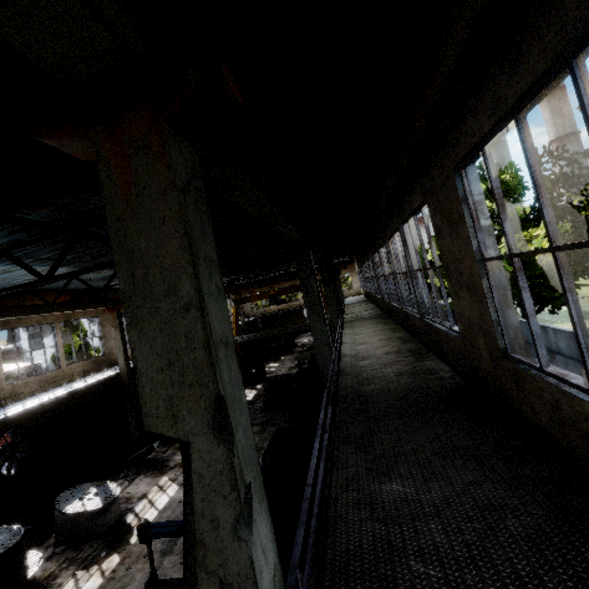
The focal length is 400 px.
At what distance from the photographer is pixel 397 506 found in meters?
4.36

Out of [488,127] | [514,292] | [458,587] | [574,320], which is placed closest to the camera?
[458,587]

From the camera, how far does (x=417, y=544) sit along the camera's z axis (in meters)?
3.73

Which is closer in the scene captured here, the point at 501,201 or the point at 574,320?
the point at 574,320

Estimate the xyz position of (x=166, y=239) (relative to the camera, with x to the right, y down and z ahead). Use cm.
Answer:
(-72, -31, 217)

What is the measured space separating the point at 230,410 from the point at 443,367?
8.05 m

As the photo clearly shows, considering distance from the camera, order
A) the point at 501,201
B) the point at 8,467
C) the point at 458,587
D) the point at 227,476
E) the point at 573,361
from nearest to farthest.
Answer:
the point at 227,476 < the point at 458,587 < the point at 501,201 < the point at 573,361 < the point at 8,467

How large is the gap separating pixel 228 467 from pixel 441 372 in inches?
304

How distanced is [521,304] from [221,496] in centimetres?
2488

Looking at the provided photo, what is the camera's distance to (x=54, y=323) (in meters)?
21.7

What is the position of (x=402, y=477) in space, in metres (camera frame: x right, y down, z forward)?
(1.23, 2.09, 4.91)

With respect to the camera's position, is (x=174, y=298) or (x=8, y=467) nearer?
(x=174, y=298)

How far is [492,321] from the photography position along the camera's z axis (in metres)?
5.61

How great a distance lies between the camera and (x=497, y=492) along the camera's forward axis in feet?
14.1

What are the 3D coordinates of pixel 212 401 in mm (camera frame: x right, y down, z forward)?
(-447, 570, 2168)

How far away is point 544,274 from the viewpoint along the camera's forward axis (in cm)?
2040

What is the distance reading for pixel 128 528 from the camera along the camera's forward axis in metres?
13.4

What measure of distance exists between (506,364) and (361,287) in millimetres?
49983

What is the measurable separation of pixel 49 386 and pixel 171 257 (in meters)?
22.7

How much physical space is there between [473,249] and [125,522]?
563 inches

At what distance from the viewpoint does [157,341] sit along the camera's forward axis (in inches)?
86.6

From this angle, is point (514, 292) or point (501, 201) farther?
point (514, 292)

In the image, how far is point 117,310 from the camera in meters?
22.7
